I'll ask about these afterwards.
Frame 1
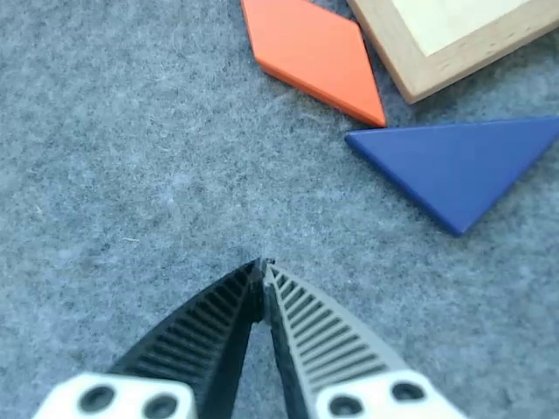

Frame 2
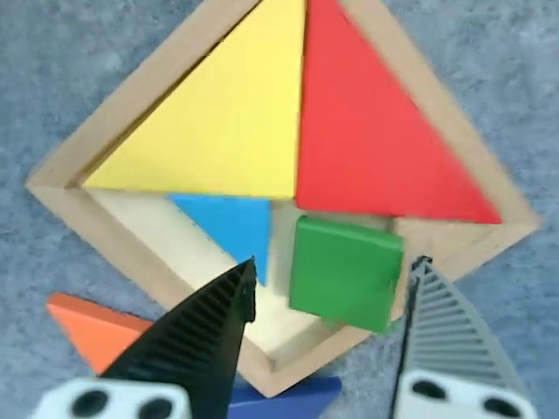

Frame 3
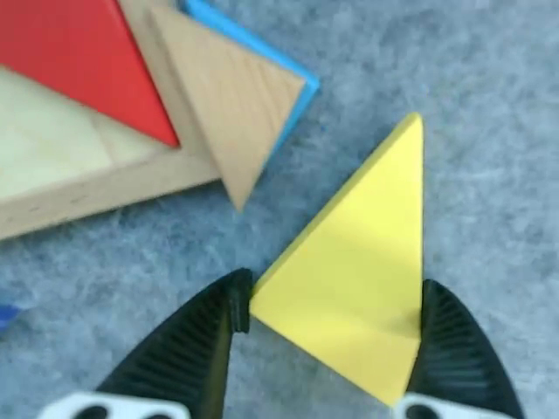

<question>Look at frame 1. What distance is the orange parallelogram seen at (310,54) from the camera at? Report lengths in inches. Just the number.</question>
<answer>5.1</answer>
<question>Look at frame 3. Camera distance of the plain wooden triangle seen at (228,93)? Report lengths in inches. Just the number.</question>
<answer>3.6</answer>
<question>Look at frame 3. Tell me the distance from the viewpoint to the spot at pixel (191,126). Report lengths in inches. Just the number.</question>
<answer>3.7</answer>
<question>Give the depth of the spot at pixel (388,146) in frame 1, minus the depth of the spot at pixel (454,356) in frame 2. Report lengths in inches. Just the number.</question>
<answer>1.6</answer>
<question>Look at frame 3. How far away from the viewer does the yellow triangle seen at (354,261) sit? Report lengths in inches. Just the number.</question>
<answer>4.1</answer>
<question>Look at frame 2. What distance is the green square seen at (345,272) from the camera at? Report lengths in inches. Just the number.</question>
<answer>5.2</answer>
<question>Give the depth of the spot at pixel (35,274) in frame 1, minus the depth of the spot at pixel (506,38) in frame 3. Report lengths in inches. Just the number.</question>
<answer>2.3</answer>
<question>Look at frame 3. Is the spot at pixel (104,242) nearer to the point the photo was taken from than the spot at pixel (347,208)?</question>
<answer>Nope</answer>
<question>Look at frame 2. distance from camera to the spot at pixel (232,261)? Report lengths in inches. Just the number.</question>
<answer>5.7</answer>
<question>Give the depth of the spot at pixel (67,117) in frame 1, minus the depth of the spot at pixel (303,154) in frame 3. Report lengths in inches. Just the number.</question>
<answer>1.8</answer>
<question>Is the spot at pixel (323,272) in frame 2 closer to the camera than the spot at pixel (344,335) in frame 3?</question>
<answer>Nope</answer>
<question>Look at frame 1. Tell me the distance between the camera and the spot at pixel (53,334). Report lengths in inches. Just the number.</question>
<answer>5.8</answer>
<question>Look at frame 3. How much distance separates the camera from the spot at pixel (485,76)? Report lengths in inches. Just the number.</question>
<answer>3.8</answer>
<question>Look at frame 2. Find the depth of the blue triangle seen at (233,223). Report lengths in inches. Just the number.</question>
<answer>5.2</answer>
